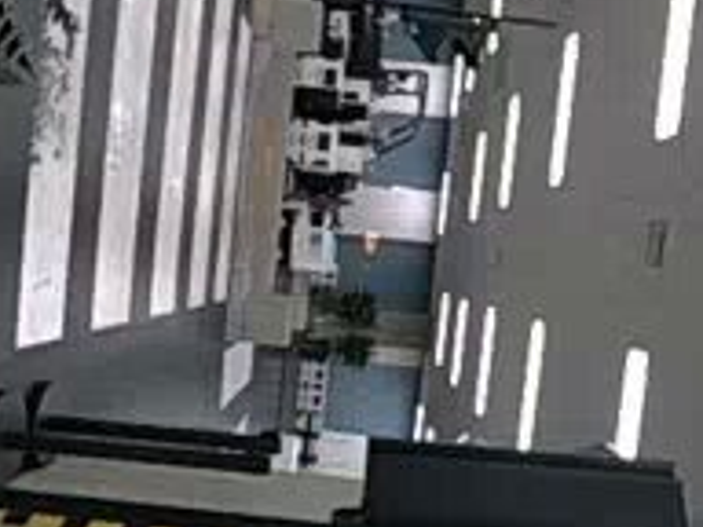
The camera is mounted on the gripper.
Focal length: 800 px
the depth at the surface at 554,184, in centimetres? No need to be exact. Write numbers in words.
Six hundred eighty-seven centimetres.
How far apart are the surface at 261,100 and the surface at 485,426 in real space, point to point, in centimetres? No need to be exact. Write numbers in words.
Three hundred eighty-eight centimetres.
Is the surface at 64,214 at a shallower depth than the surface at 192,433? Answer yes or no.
No.
